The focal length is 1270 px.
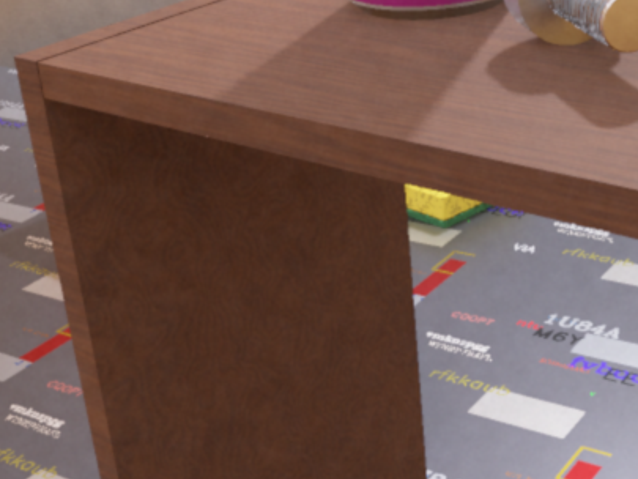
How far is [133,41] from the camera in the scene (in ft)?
1.236

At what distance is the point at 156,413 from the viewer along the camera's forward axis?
43.2cm

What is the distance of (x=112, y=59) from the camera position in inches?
14.24

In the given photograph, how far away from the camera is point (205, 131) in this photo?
32.6 cm

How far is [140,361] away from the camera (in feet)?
1.382
